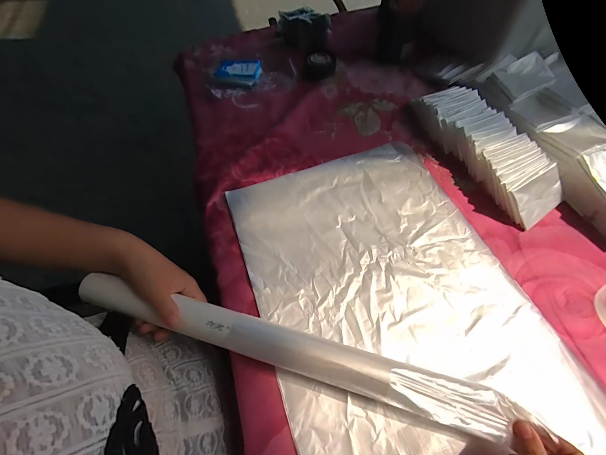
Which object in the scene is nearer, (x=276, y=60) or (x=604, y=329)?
(x=604, y=329)

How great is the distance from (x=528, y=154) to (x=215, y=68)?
602 mm

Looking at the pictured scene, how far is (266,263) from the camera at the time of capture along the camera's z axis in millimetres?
370

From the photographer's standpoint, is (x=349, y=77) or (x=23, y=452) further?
(x=349, y=77)

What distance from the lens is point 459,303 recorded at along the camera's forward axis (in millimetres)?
331

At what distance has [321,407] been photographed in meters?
0.28

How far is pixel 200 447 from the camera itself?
28.3 cm

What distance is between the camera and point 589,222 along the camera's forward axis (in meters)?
0.38

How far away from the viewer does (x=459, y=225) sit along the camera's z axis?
38.1 centimetres

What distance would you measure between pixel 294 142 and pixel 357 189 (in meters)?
0.14

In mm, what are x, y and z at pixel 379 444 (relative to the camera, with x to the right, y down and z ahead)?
(74, 210, 266)

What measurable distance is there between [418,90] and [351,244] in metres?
0.35

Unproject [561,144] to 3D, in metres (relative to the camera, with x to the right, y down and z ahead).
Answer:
(0.370, -0.118, 0.393)

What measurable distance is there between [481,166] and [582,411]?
0.994 feet

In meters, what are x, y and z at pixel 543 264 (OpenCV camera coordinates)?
(0.307, 0.048, 0.351)

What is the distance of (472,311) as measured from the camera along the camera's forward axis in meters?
0.33

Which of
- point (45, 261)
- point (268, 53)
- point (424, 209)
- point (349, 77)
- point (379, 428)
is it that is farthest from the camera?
point (268, 53)

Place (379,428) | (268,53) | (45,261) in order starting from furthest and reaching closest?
1. (268,53)
2. (45,261)
3. (379,428)

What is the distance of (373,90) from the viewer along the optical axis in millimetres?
525

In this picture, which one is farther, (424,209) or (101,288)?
(424,209)

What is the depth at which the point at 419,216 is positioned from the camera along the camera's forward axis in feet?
1.29
